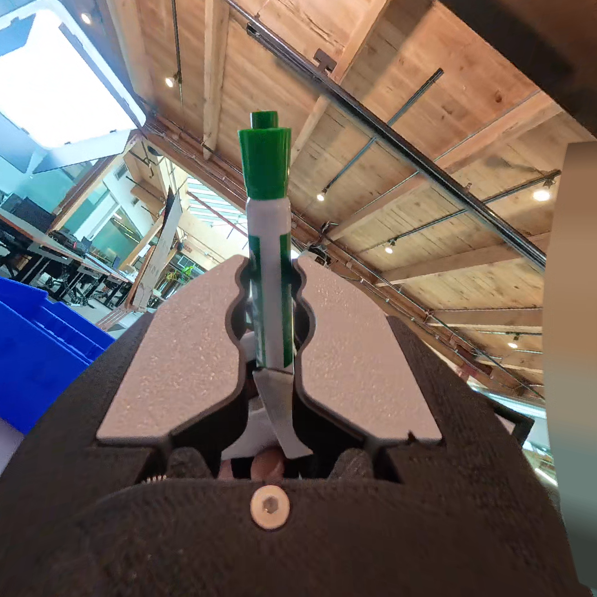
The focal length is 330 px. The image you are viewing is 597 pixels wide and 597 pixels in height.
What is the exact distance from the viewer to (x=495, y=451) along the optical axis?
2.62 inches

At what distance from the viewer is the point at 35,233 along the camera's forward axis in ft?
9.24

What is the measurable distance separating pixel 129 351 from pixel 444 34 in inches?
120.84

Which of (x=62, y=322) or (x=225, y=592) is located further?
(x=62, y=322)

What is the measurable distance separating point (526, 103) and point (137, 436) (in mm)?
3113

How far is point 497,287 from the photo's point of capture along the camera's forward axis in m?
4.47

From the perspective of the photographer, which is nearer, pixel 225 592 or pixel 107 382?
pixel 225 592

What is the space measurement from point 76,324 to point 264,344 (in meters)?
0.58

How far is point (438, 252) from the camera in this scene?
462.8 cm

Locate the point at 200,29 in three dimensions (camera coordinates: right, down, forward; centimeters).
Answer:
(-106.2, -290.3, 333.1)

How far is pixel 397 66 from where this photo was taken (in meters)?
2.64

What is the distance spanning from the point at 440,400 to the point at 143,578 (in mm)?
61

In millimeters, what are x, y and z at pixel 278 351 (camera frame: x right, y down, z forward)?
(-10, 23, 145)

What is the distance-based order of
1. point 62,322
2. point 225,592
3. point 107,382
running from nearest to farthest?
point 225,592 → point 107,382 → point 62,322

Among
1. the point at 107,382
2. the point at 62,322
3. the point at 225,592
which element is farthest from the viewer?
the point at 62,322

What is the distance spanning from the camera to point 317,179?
15.097ft

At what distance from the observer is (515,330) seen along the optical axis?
15.862ft

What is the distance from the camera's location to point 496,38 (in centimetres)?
131.8

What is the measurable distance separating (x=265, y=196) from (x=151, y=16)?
5015 mm

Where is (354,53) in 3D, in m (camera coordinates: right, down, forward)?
(0.410, -1.845, 2.424)

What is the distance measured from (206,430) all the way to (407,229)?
4.82 m

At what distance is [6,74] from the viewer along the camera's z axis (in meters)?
0.48
